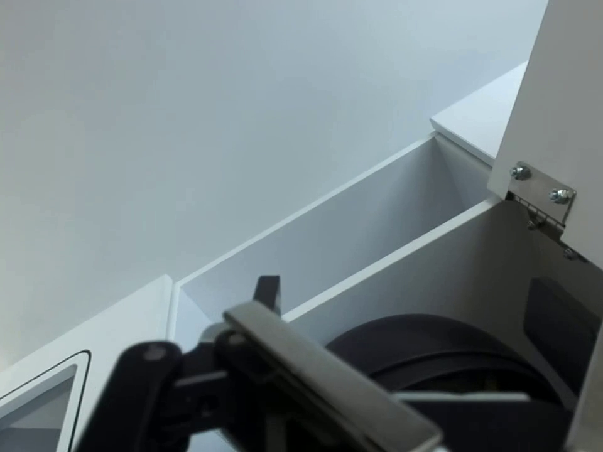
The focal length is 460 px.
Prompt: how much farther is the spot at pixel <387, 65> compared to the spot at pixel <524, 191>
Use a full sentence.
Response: In this image, the spot at pixel <387, 65> is behind the spot at pixel <524, 191> by roughly 0.161 m.

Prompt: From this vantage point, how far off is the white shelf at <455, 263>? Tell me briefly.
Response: The depth of the white shelf at <455, 263> is 0.279 m.

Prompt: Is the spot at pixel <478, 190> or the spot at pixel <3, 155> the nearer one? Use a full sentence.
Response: Of the spot at pixel <478, 190> and the spot at pixel <3, 155>, the camera is closer to the spot at pixel <478, 190>.

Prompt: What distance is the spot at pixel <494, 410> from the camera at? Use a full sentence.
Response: The spot at pixel <494, 410> appears at a camera distance of 0.089 m.

